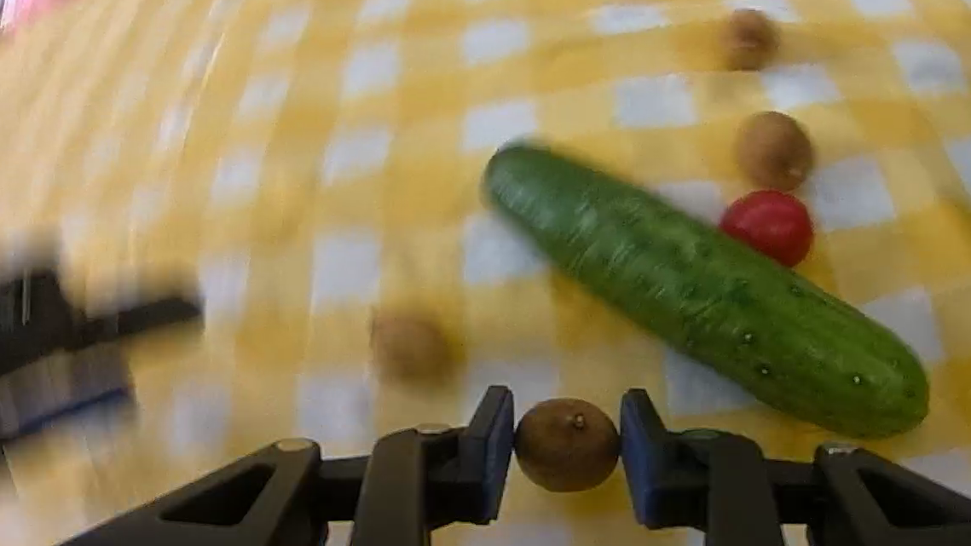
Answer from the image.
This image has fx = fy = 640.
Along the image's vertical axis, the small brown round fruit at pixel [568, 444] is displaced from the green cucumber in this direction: down.
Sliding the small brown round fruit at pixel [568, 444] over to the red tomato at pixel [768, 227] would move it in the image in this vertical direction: up.
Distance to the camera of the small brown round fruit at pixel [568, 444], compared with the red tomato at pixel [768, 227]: closer.
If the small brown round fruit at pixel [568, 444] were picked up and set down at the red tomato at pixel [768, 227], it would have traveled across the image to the right.
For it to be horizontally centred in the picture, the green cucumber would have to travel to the left.
